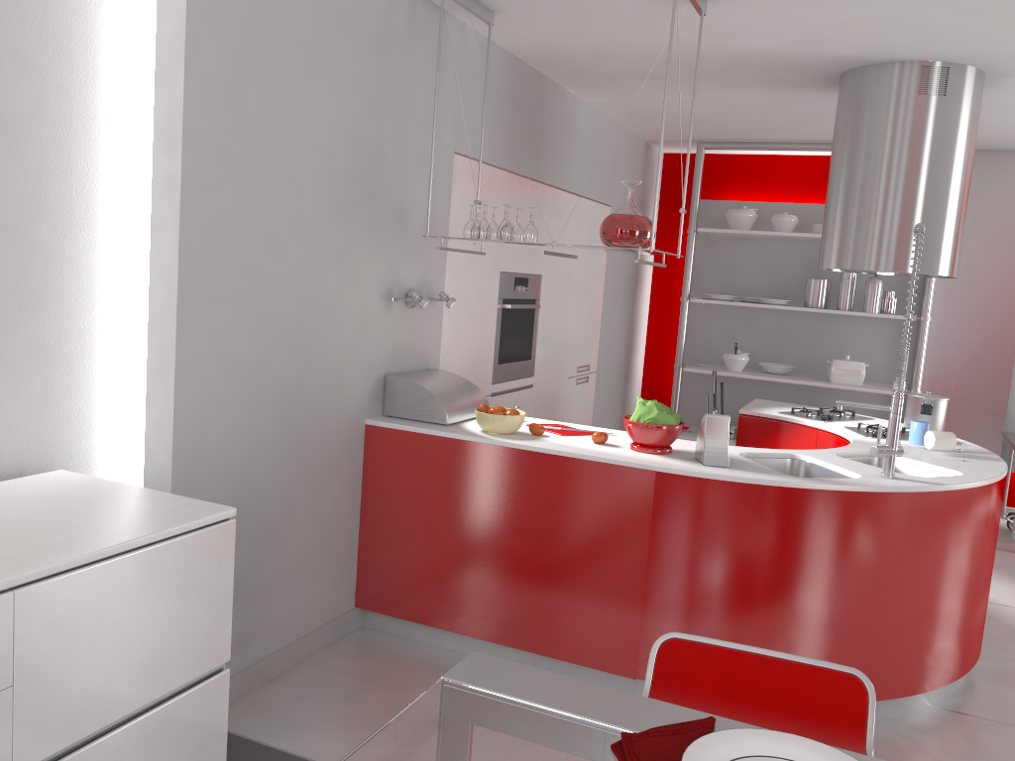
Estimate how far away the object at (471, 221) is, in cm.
357.4
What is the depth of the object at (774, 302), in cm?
631.1
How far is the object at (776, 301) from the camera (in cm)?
631.0
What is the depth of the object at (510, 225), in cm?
349.9
